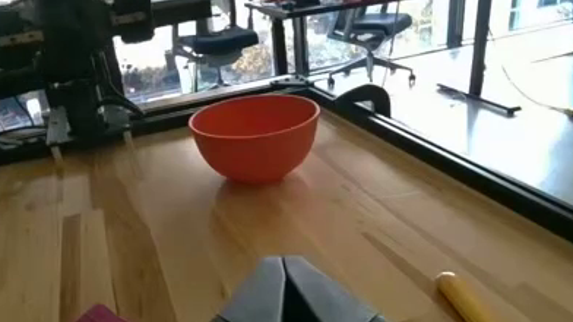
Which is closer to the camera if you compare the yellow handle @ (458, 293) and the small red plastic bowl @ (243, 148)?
the yellow handle
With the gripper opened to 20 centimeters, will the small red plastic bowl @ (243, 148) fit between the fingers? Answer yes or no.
yes
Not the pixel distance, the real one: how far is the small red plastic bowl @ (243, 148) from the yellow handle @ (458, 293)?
~24.6 centimeters
